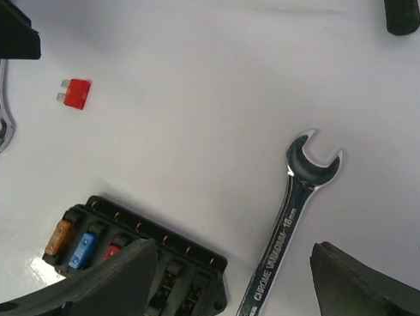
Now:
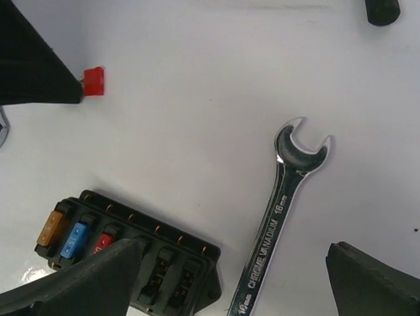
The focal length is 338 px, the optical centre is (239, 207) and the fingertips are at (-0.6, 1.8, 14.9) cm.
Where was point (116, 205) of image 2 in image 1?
[124, 213]
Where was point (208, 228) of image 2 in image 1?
[217, 239]
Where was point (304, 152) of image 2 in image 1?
[316, 165]
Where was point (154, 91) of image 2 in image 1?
[164, 95]
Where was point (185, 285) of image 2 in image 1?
[192, 298]
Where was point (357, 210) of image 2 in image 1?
[366, 225]
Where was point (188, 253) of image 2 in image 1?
[195, 266]
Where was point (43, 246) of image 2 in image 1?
[50, 256]
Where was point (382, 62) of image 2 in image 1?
[399, 73]
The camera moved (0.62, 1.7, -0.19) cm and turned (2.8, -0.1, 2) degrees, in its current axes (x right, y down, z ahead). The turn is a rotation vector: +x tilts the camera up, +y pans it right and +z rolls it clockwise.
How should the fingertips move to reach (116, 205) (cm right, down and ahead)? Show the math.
In image 1: (124, 213)
Lens distortion: small
Corrected for the turn = (124, 213) rotated by (-2.8, 0.1, -2) degrees = (125, 234)
Shift in y = 234 - 205 = 29 px
Pixels from centre = 234 - 207 = 27 px
Depth = (focal length * move down - pixels from centre * move ahead) / shift = (338 * 1.7 - 27 * (-0.19)) / 29 = (574.6 - (-5.13)) / 29 = 579.73 / 29 = 20.0 cm
Right of the camera = (x - centre x) * depth / focal length = (116 - 239) * 20.0 / 338 = -7.3 cm
Down from the camera = (y - centre y) * depth / focal length = (205 - 207) * 20.0 / 338 = -0.1 cm
Offset = (right, down, depth) - fingertips = (-7.3, -0.1, 20.0) - (-0.6, 1.8, 14.9) = (-6.7, -1.9, 5.1) cm
Is that point where the fingertips would close? no
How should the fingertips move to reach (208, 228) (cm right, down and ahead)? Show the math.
In image 1: (217, 239)
Lens distortion: small
Corrected for the turn = (217, 239) rotated by (-2.8, 0.1, -2) degrees = (219, 256)
Shift in y = 256 - 228 = 28 px
Pixels from centre = 256 - 207 = 49 px
Depth = (focal length * move down - pixels from centre * move ahead) / shift = (338 * 1.7 - 49 * (-0.19)) / 28 = (574.6 - (-9.31)) / 28 = 583.91 / 28 = 20.9 cm
Right of the camera = (x - centre x) * depth / focal length = (208 - 239) * 20.9 / 338 = -1.9 cm
Down from the camera = (y - centre y) * depth / focal length = (228 - 207) * 20.9 / 338 = 1.3 cm
Offset = (right, down, depth) - fingertips = (-1.9, 1.3, 20.9) - (-0.6, 1.8, 14.9) = (-1.3, -0.5, 6.0) cm
Is that point where the fingertips would close? no
